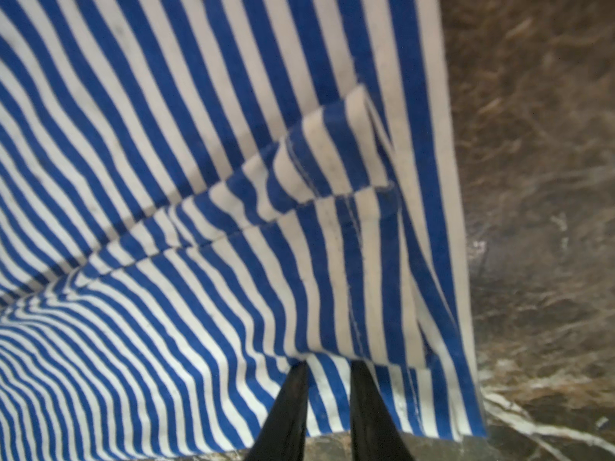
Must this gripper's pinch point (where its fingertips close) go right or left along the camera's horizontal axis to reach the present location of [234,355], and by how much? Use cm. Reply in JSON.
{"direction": "left", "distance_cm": 3.7}

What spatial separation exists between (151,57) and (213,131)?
2.0 centimetres

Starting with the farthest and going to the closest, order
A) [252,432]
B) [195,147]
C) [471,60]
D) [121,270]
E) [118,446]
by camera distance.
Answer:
[118,446]
[252,432]
[121,270]
[195,147]
[471,60]

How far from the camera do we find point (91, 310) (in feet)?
0.360

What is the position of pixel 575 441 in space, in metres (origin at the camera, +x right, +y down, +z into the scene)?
(0.104, 0.076, 0.092)

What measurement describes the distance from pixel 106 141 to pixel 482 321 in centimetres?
12.2

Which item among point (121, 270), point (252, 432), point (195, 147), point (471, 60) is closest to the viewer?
point (471, 60)

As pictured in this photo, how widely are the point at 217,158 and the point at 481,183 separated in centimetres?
6.9

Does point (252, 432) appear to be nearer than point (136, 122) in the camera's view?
No

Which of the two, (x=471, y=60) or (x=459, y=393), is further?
(x=459, y=393)

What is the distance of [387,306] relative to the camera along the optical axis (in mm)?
77

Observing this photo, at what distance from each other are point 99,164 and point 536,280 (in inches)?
5.10

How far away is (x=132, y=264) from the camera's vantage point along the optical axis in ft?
0.309

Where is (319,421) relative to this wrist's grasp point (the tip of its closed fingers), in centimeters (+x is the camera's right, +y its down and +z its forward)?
(-0.3, 2.4, 1.3)

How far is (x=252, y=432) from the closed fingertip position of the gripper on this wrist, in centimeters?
5.4

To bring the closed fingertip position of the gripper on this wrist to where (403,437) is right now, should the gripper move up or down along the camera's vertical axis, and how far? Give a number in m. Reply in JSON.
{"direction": "down", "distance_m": 0.034}

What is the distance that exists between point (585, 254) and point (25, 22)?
14.9cm

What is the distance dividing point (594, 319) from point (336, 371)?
80 mm

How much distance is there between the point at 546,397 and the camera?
3.35 inches

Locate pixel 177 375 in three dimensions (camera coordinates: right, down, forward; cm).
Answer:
(-5.7, 5.9, 11.9)

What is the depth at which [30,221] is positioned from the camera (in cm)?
9.5

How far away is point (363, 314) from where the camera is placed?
0.080 m

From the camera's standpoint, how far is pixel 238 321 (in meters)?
0.097

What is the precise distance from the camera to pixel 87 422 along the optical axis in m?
0.151

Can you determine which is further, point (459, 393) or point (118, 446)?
point (118, 446)

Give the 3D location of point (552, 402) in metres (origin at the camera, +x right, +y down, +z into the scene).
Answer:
(0.088, 0.057, 0.086)

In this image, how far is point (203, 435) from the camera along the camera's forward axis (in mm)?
130
